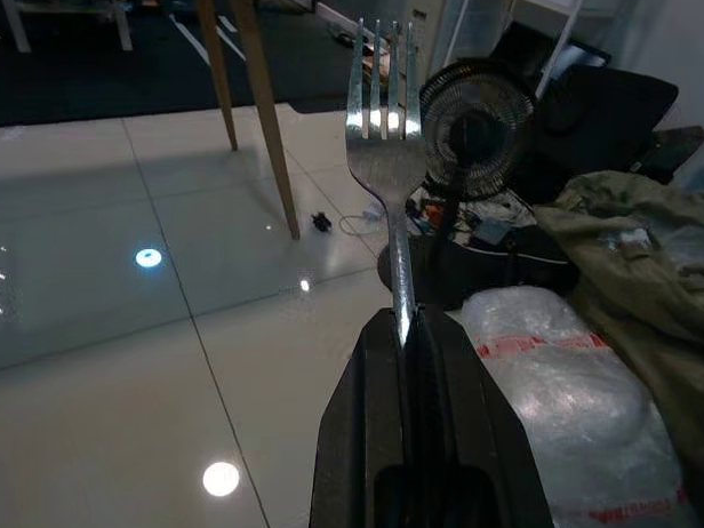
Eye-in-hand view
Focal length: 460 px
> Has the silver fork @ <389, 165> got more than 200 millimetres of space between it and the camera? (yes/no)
no
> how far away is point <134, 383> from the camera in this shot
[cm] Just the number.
94.0
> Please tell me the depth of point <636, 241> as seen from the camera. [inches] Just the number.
34.0
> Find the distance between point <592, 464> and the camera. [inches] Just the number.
28.5
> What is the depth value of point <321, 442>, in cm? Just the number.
7.7
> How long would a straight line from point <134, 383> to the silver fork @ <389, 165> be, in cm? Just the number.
96.6
